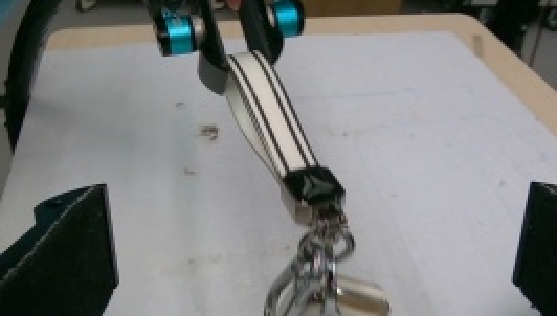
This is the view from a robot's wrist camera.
Measured in 3D, the distance from the spot at (x=235, y=178) to the spot at (x=137, y=38) is 0.268 m.
The distance between the lens and the spot at (x=235, y=178) is 0.381 m.
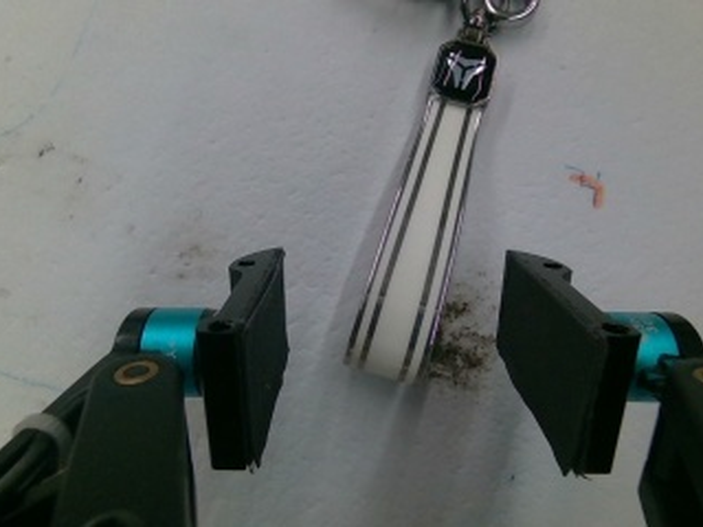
Measured in 3D, the distance from the spot at (x=460, y=42) to the spot at (x=594, y=229) is 0.061 m.
The distance between the lens and the spot at (x=629, y=308) is 0.123 m.
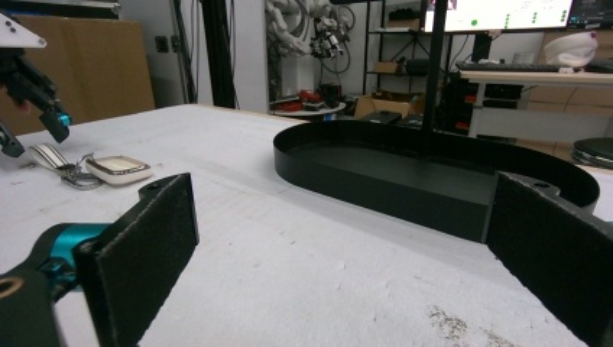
Measured in 3D, the distance from the spot at (x=262, y=229) to the spot at (x=260, y=71) is 2.591 m.
The distance between the lens and the fob at pixel (x=117, y=168) is 0.321 m.
